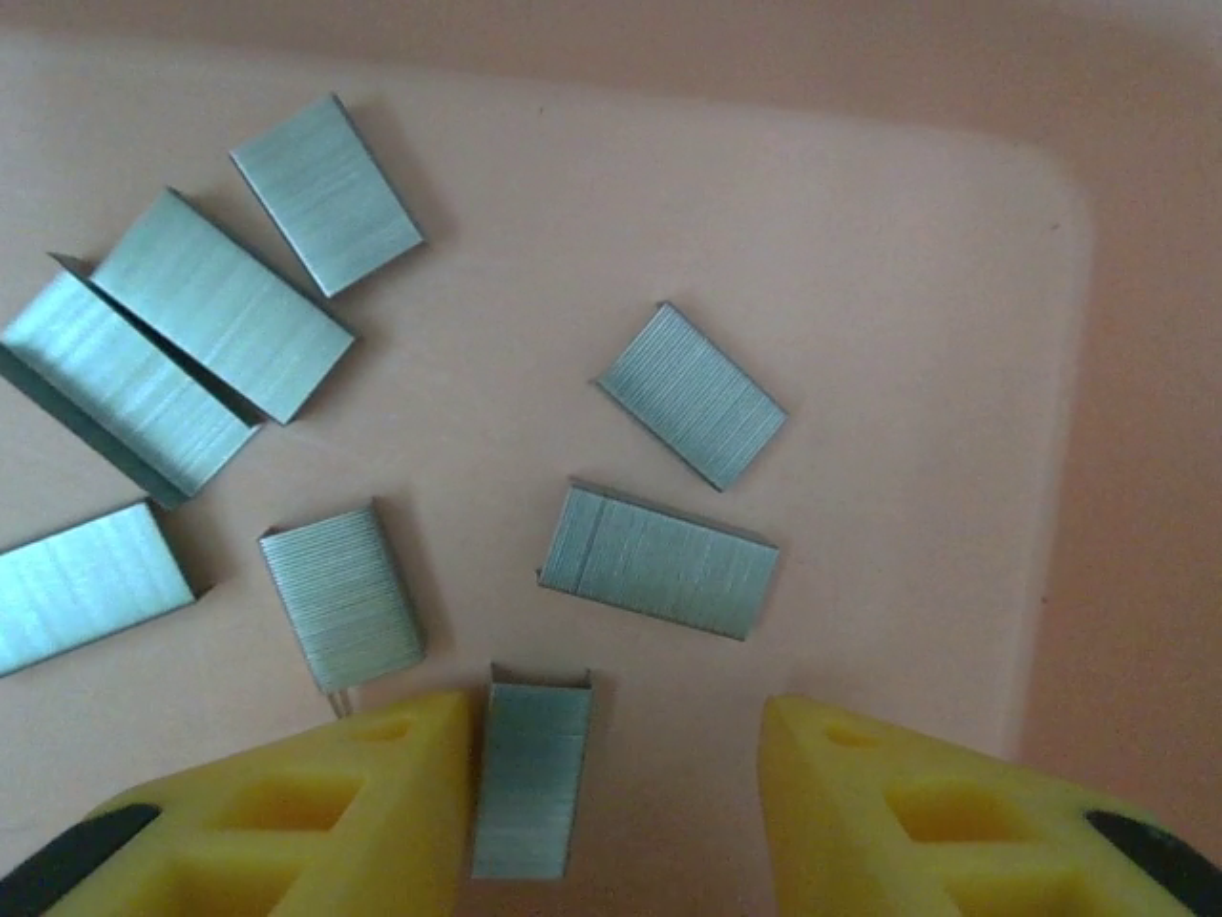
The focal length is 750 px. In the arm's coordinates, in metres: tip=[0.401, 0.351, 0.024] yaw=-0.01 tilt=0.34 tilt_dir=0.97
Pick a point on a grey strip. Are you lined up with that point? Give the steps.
Grey strip: at (673, 381)
Going straight down, the gripper lands at: (613, 715)
Offset right in the image: about 0.006 m
Offset up in the image: about 0.043 m
Image right, in the arm's axes = (cos(yaw), sin(yaw)) = (cos(-0.01), sin(-0.01)) = (1.000, -0.010)
Image up, in the arm's axes = (-sin(yaw), cos(yaw)) = (0.010, 1.000)
Move = offset right * image right + offset up * image up = 0.006 * (1.000, -0.010) + 0.043 * (0.010, 1.000) = (0.006, 0.043) m
Goal = tip + move = (0.401, 0.351) + (0.006, 0.043) = (0.407, 0.394) m
Length of the move = sqrt(0.006^2 + 0.043^2) = 0.043 m
Lined up (within 0.02 m)? 0.043 >= 0.02, so no
